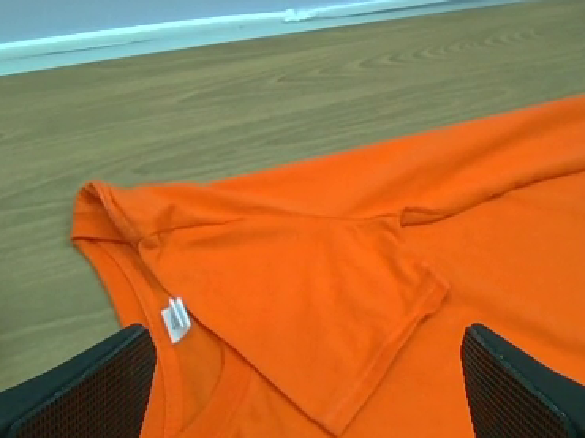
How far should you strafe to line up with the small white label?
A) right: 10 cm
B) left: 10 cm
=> B) left: 10 cm
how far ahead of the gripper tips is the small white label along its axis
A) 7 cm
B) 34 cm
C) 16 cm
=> C) 16 cm
